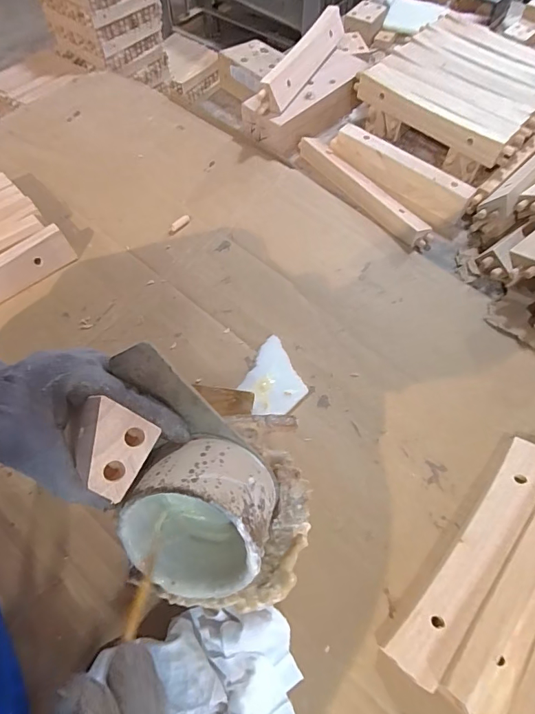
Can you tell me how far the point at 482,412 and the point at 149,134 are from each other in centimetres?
65.2

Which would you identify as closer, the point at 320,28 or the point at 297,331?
the point at 297,331

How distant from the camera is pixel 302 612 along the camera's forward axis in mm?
372

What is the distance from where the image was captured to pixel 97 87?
74.2cm

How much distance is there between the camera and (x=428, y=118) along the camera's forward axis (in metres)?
0.623

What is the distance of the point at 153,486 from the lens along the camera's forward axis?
22.3 centimetres

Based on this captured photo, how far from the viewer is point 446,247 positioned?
586 mm

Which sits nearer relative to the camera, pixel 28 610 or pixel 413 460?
pixel 28 610

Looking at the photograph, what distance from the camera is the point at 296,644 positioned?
0.360 meters

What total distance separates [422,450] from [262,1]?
6.636 ft

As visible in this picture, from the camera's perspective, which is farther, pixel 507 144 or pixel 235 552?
pixel 507 144

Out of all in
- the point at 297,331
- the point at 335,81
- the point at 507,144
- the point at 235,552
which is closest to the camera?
the point at 235,552

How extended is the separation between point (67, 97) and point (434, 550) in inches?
35.15

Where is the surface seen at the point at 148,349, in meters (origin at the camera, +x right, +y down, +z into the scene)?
(-0.068, -0.005, 0.237)

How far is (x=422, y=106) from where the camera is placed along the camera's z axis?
0.624m

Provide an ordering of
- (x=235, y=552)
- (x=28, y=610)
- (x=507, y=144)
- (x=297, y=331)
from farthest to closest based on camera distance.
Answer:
(x=507, y=144) → (x=297, y=331) → (x=28, y=610) → (x=235, y=552)

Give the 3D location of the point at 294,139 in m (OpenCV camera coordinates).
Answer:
(0.043, -0.345, 0.658)

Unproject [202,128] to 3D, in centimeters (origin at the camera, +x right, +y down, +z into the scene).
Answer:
(-10.8, -38.0, 68.9)

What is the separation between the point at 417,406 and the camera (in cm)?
47.5

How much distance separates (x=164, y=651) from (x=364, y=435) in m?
0.272

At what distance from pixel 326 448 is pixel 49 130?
680mm

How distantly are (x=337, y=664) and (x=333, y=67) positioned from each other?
32.63 inches

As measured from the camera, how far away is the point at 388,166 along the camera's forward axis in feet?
2.013
